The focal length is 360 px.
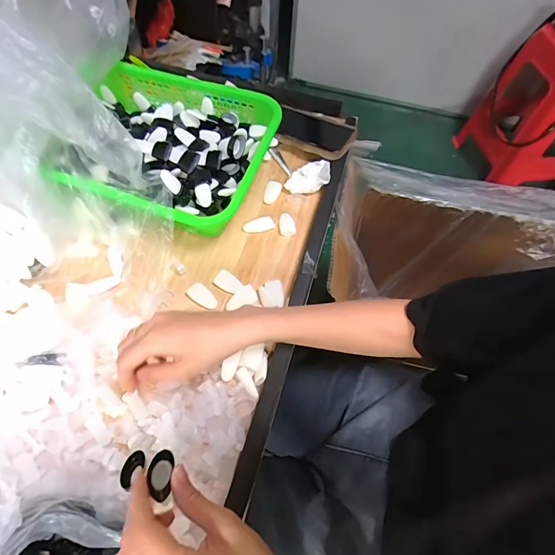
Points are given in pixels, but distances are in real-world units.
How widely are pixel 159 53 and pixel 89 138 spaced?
1.113m

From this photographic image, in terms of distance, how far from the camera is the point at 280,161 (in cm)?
64.3

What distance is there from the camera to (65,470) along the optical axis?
14.37 inches

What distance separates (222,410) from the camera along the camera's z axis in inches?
15.75

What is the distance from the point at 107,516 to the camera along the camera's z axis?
0.332 meters

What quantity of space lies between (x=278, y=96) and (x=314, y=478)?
6.956 ft

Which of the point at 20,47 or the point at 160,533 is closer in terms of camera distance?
the point at 160,533

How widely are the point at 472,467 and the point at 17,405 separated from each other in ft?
1.602

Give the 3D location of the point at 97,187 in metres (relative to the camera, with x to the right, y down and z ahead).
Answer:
(-0.244, -0.121, 0.487)

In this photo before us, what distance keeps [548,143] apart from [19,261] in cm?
159.7

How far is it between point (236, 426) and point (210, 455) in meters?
0.038

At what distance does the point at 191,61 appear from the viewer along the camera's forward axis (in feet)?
4.276

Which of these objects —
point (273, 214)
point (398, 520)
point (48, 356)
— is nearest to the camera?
point (398, 520)

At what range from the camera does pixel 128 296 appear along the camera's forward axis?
0.481m

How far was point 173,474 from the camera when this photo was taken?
276 millimetres

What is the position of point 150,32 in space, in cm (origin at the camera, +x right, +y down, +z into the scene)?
(-48.4, -93.1, 136.7)

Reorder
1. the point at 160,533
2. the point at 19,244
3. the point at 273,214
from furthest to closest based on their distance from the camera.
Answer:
1. the point at 273,214
2. the point at 19,244
3. the point at 160,533

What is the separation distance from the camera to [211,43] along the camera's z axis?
1.452 m

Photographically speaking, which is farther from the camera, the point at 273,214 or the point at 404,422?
the point at 273,214

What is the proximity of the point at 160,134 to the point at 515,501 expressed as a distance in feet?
2.076

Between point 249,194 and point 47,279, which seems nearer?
point 47,279

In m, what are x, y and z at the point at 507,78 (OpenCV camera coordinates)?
(0.785, -0.680, 1.229)

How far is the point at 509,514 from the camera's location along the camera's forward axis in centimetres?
32.9
